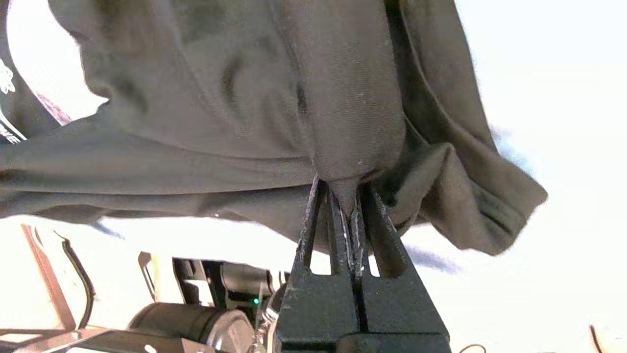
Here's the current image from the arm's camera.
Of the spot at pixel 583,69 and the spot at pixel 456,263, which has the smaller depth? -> spot at pixel 583,69
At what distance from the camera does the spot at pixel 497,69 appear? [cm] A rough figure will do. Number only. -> 13
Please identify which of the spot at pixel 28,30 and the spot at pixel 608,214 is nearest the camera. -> spot at pixel 608,214
